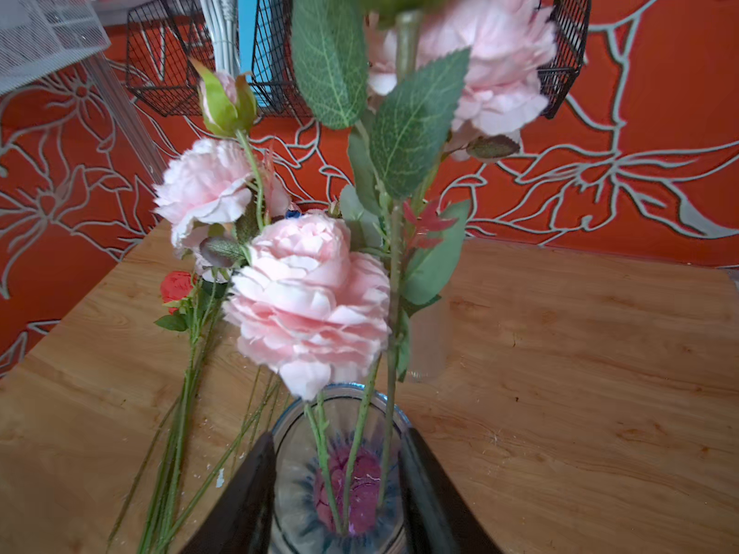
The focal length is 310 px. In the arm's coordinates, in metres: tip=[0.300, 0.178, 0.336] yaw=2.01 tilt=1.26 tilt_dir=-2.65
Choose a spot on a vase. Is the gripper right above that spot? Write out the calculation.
Vase: at (301, 533)
Going straight down, the gripper lands at: (372, 519)
Error right in the image: about -0.041 m
Error up in the image: about -0.006 m
Image right, in the arm's axes = (cos(yaw), sin(yaw)) = (cos(2.01), sin(2.01)) = (-0.425, 0.905)
Image up, in the arm's axes = (-sin(yaw), cos(yaw)) = (-0.905, -0.425)
Move = error right * image right + error up * image up = -0.041 * (-0.425, 0.905) + (-0.006) * (-0.905, -0.425) = (0.023, -0.035) m
New position = tip + move = (0.300, 0.178) + (0.023, -0.035) = (0.323, 0.143) m
Length of the move = sqrt(0.023^2 + (-0.035)^2) = 0.042 m
Lined up (within 0.02 m)? 0.042 >= 0.02, so no
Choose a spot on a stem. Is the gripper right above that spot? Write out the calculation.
Stem: at (360, 424)
Going straight down, the gripper lands at: (372, 519)
Error right in the image: about -0.002 m
Error up in the image: about 0.045 m
Image right, in the arm's axes = (cos(yaw), sin(yaw)) = (cos(2.01), sin(2.01)) = (-0.425, 0.905)
Image up, in the arm's axes = (-sin(yaw), cos(yaw)) = (-0.905, -0.425)
Move = error right * image right + error up * image up = -0.002 * (-0.425, 0.905) + 0.045 * (-0.905, -0.425) = (-0.040, -0.021) m
New position = tip + move = (0.300, 0.178) + (-0.040, -0.021) = (0.260, 0.157) m
Length of the move = sqrt((-0.040)^2 + (-0.021)^2) = 0.045 m
Lined up (within 0.02 m)? 0.045 >= 0.02, so no
